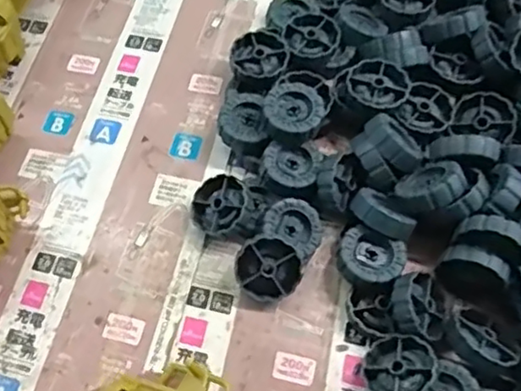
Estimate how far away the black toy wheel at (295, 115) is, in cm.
39.5
